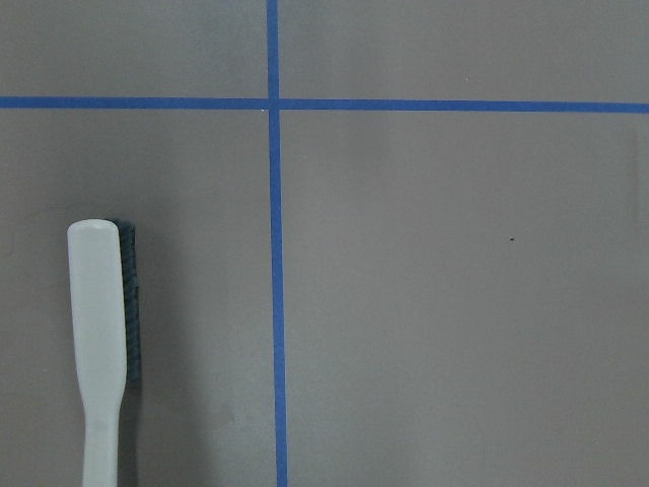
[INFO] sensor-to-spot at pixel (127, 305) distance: 16 inches
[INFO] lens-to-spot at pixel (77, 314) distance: 14 inches
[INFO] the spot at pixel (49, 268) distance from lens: 16 inches
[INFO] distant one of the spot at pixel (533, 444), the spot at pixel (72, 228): the spot at pixel (533, 444)
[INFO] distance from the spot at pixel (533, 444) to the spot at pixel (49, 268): 19 inches
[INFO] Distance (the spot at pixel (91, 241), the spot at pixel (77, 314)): 2 inches
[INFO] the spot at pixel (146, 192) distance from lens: 16 inches
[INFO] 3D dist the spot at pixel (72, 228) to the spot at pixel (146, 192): 3 inches
